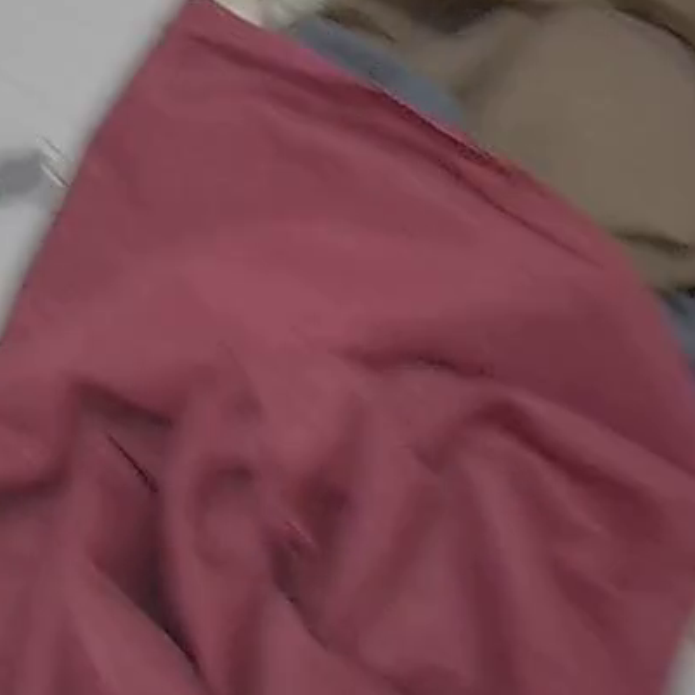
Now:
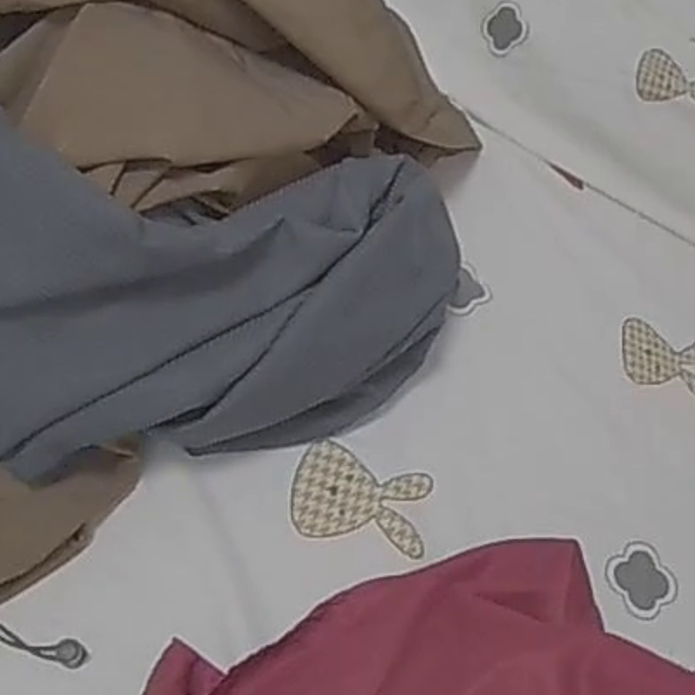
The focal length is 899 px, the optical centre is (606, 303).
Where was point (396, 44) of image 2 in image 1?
out of view
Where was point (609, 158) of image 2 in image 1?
out of view
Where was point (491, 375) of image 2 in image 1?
out of view
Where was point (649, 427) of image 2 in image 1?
out of view
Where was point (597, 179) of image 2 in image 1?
out of view
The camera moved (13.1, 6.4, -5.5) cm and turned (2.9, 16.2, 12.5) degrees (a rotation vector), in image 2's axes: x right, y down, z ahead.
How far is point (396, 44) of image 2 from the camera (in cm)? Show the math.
Match in image 1: out of view, so can't triangulate
Depth by eye ~ 52.6 cm
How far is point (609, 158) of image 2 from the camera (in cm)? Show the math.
Match in image 1: out of view, so can't triangulate
Depth by eye ~ 76.2 cm
